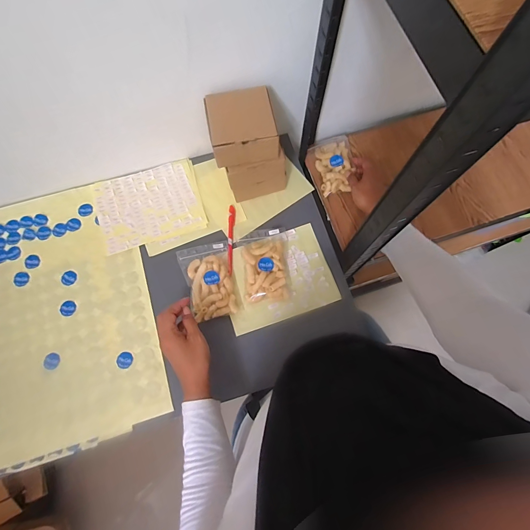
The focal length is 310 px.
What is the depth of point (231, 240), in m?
0.61
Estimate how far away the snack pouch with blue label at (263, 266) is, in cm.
58.8
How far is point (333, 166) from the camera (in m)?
0.65
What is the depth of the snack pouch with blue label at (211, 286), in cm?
57.6
